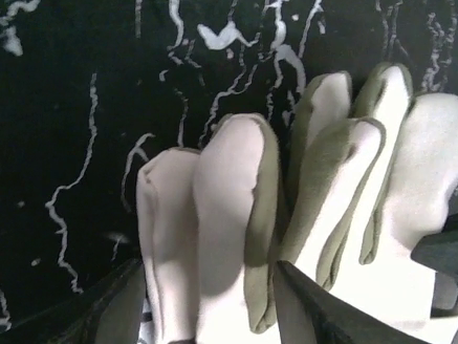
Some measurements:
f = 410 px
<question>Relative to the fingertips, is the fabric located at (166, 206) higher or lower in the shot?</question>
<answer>The fabric located at (166, 206) is higher in the shot.</answer>
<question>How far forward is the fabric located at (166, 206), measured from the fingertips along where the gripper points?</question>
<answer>Estimated 12 mm.</answer>
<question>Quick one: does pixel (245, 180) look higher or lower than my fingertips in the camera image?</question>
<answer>Pixel (245, 180) is higher in the camera image.</answer>
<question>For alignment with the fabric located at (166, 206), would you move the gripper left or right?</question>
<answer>Confirmed: left.</answer>
